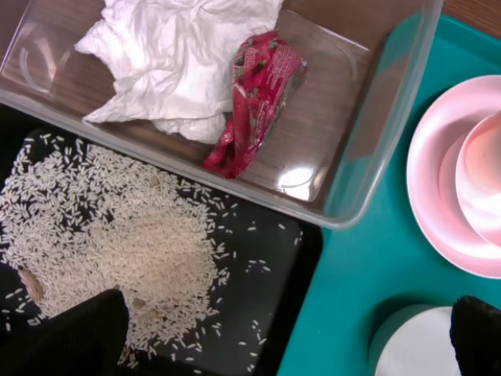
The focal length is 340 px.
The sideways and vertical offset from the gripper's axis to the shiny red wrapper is 1.5 centimeters left and 4.1 centimeters up.
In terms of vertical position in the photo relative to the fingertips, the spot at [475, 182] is further up.
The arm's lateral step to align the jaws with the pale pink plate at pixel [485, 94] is 18.4 centimeters right.
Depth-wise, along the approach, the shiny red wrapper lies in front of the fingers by 20.8 centimeters.
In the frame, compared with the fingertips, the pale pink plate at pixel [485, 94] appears higher.
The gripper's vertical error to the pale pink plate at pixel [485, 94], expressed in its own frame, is 1.2 centimeters up.
